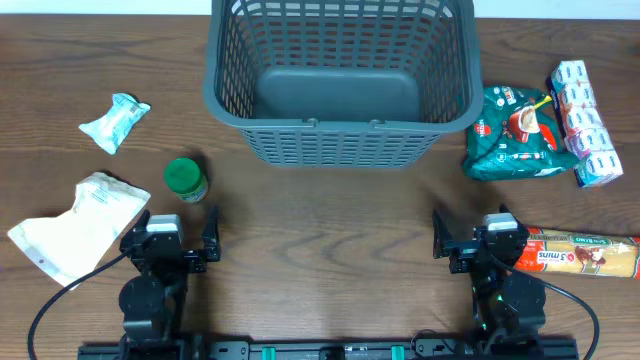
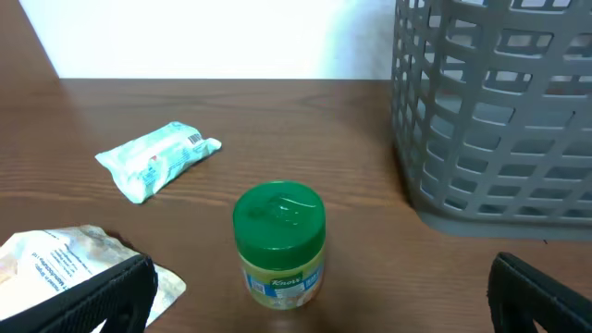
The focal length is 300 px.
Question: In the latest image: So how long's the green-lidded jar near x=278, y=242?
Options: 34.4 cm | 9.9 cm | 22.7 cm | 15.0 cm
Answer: 9.9 cm

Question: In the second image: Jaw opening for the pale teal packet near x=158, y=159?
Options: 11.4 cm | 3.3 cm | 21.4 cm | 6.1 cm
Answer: 6.1 cm

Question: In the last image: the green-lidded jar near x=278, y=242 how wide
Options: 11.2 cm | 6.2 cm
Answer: 6.2 cm

